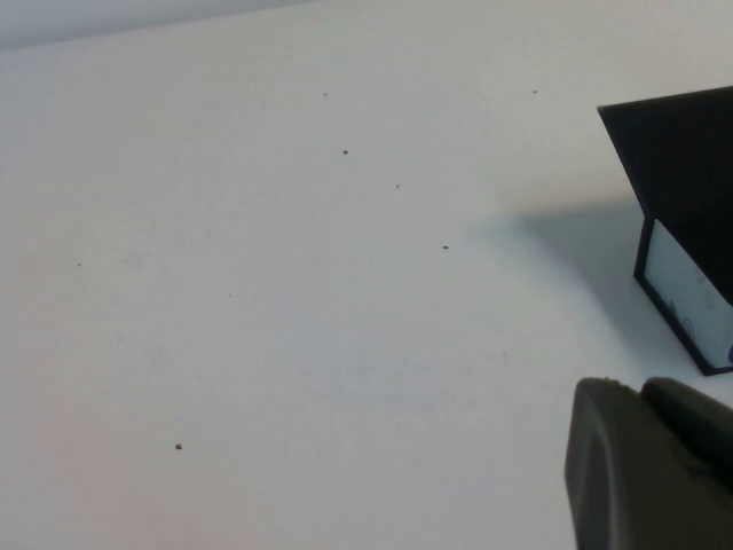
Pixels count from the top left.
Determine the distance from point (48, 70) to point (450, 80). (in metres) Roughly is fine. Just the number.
0.44
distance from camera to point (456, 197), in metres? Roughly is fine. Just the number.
0.44
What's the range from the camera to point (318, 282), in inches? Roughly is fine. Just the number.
16
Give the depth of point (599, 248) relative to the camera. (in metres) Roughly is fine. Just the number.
0.38
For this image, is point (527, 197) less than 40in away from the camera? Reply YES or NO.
YES
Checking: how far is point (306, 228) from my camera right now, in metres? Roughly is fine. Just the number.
0.44
